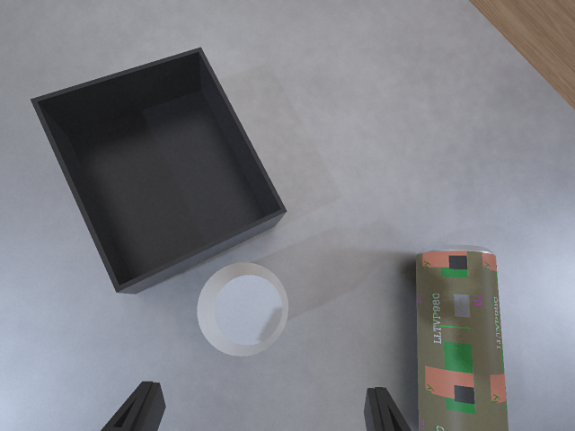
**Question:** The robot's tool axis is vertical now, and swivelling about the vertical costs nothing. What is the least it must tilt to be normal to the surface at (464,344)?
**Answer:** 27 deg

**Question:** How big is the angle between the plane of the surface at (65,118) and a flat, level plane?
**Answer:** 90 deg

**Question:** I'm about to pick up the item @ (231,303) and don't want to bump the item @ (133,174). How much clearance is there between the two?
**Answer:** 0.015 meters

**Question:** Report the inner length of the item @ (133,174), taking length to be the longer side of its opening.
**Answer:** 0.119 meters

